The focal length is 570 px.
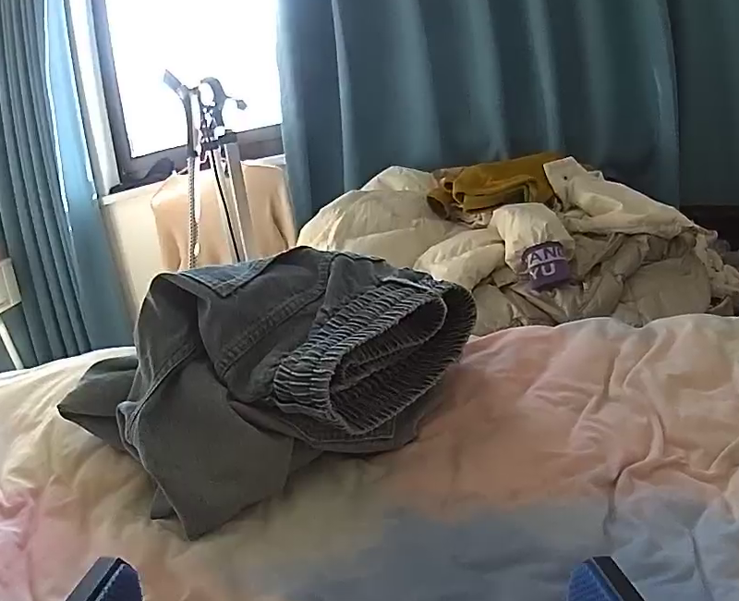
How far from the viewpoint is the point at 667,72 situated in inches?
51.74

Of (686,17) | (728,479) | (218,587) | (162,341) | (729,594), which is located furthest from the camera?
(686,17)

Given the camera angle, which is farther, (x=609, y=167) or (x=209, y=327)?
(x=609, y=167)

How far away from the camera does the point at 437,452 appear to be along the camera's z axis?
443 millimetres

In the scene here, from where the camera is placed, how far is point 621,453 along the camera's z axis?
1.322ft

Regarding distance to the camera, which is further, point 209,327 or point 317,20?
point 317,20

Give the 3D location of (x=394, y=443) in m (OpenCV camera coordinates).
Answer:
(0.021, 0.117, 0.456)

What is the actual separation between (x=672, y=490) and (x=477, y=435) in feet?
0.554

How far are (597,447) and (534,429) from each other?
0.190ft

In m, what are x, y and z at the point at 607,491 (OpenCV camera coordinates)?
(0.175, 0.132, 0.368)

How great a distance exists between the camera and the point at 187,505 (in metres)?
0.366

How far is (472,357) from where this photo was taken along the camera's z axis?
0.566m

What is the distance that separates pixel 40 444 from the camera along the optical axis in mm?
473

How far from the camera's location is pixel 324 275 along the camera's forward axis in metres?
0.487

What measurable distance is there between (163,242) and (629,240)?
1232mm

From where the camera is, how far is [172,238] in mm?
1579

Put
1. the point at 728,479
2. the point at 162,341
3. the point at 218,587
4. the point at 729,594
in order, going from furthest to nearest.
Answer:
1. the point at 162,341
2. the point at 728,479
3. the point at 218,587
4. the point at 729,594

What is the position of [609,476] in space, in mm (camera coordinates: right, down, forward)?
(182, 126, 383)

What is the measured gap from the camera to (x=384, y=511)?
0.383m

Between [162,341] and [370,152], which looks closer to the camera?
[162,341]

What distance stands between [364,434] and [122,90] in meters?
1.744

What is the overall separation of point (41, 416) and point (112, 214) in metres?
1.346

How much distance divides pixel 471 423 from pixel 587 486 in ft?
0.409
